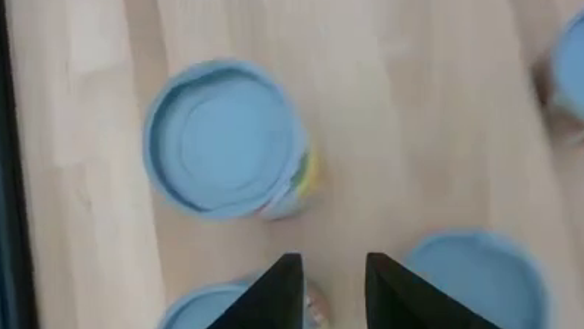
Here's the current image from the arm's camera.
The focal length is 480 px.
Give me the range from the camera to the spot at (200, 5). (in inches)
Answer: 11.6 in
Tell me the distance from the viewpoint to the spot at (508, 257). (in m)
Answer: 0.190 m
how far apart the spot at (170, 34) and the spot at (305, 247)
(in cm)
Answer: 15.4 cm
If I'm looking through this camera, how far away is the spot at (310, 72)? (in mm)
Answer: 275 mm
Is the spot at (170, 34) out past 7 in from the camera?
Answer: yes
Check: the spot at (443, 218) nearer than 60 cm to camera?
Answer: yes
